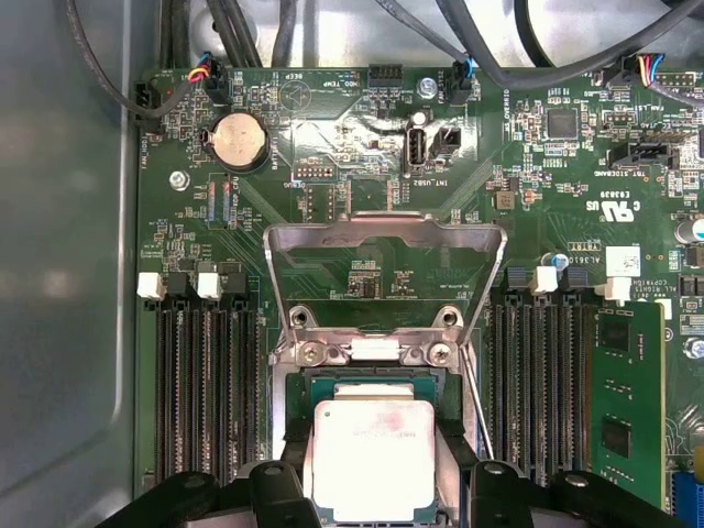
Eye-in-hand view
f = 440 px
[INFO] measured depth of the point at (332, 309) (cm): 16.4
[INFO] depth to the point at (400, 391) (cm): 15.6
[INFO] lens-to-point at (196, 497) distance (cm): 9.8
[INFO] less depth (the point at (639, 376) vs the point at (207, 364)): point at (639, 376)
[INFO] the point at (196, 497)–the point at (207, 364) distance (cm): 6.8
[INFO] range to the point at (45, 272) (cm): 12.0
